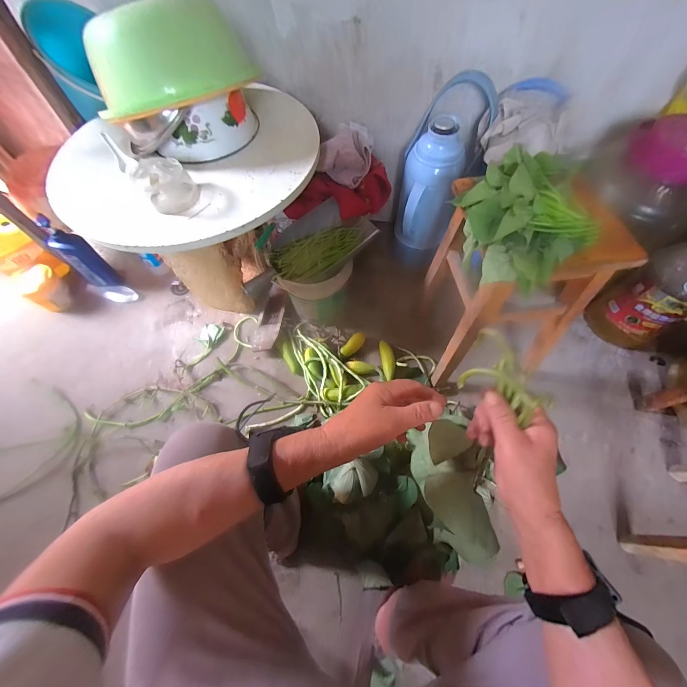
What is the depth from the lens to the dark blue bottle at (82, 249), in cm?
89.6
